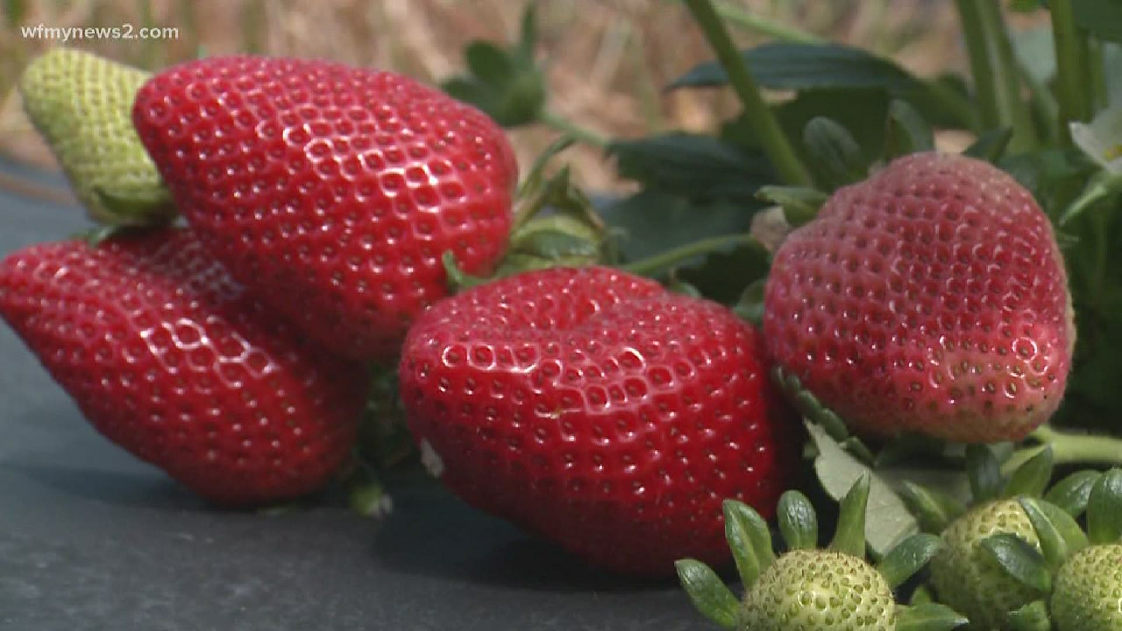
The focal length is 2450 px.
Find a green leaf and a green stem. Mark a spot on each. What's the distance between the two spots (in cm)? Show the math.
Green leaf: at (806, 70), depth ≈ 34.7 cm
Green stem: at (686, 253), depth ≈ 31.9 cm
Offset across the image ≈ 3.2 cm
Depth offset = 34.7 − 31.9 = 2.8 cm
Distance = √(offset across the image² + depth offset²) = √(3.2² + 2.8²) = 4.3 cm
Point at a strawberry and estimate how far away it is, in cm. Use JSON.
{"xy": [598, 412], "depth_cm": 27.7}
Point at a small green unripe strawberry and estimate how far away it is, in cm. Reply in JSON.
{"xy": [814, 575], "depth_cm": 24.9}
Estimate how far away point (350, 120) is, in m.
0.306
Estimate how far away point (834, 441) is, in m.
0.278
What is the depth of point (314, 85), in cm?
31.0
